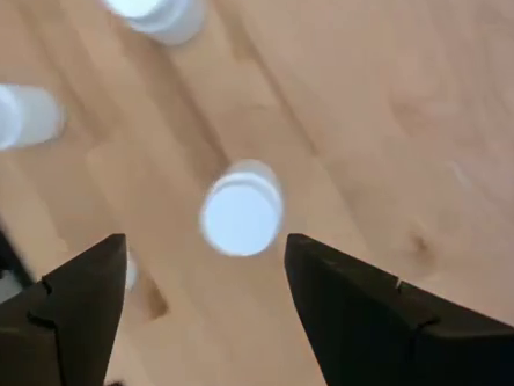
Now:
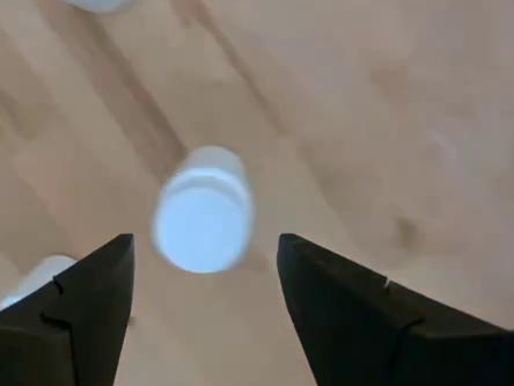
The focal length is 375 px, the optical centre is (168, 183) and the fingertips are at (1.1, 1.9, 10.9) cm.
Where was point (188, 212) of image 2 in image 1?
[231, 205]
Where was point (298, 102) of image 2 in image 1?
[329, 128]
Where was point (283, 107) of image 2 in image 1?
[316, 131]
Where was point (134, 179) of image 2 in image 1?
[184, 182]
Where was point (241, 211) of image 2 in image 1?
[273, 209]
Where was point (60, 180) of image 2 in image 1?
[121, 179]
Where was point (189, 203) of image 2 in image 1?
[232, 197]
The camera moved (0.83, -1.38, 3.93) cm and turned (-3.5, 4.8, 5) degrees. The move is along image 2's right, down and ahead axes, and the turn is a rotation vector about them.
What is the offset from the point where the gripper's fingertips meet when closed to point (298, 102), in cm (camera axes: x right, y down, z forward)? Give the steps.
Same point in image 1: (329, 128)
Lens distortion: small, but there's too little parallax to triangulate reliably
Depth ≈ 19.3 cm
Right of the camera = (x - centre x) × depth / focal length = (298 - 168) × 19.3 / 375 = 6.7 cm
Down from the camera = (y - centre y) × depth / focal length = (102 - 183) × 19.3 / 375 = -4.2 cm
Offset = (right, down, depth) - fingertips = (6.7, -4.2, 19.3) - (1.1, 1.9, 10.9) = (5.6, -6.1, 8.4) cm
If I closed now, would that point be between the fingertips? no
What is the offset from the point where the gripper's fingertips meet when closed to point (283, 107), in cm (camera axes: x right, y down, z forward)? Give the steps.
Same point in image 1: (316, 131)
Lens distortion: small
With the camera's turn undone = (316, 131) rotated by (3.5, -4.8, -5) degrees = (276, 98)
Disparity in y = 98 - 107 = -9 px, too small to triangulate
Depth ≈ 19.4 cm
Right of the camera = (x - centre x) × depth / focal length = (283 - 168) × 19.4 / 375 = 5.9 cm
Down from the camera = (y - centre y) × depth / focal length = (107 - 183) × 19.4 / 375 = -3.9 cm
Offset = (right, down, depth) - fingertips = (5.9, -3.9, 19.4) - (1.1, 1.9, 10.9) = (4.8, -5.8, 8.5) cm
If I closed now, would that point be between the fingertips? no
